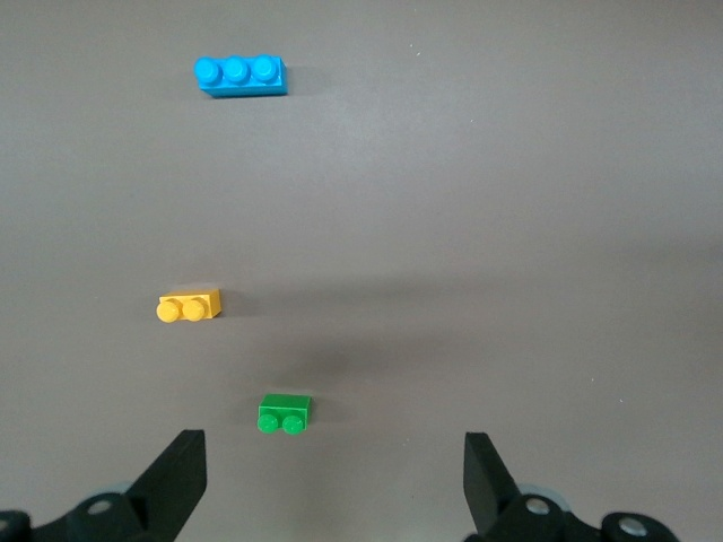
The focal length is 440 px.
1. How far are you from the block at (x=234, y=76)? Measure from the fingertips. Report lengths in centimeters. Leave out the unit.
44.4
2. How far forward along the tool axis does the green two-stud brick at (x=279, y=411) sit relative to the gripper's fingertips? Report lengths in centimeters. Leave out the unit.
38.5
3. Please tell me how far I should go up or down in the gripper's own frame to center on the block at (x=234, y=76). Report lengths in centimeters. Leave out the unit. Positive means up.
25.4
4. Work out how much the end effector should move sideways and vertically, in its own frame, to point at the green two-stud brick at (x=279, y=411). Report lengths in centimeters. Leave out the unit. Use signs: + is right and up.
[-10.0, -14.6]
